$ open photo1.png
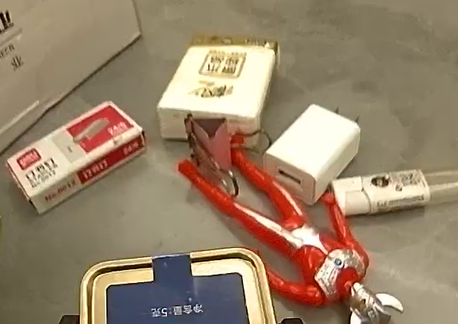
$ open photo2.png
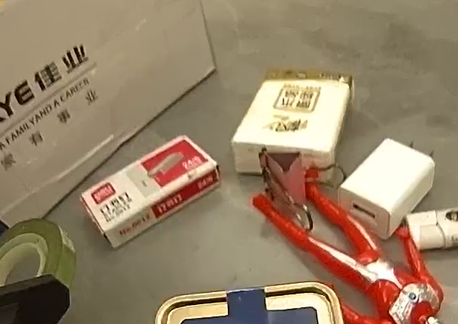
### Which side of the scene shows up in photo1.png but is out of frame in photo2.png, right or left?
Right

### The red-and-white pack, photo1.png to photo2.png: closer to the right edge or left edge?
Right edge

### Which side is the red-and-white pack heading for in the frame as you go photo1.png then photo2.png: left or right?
Right

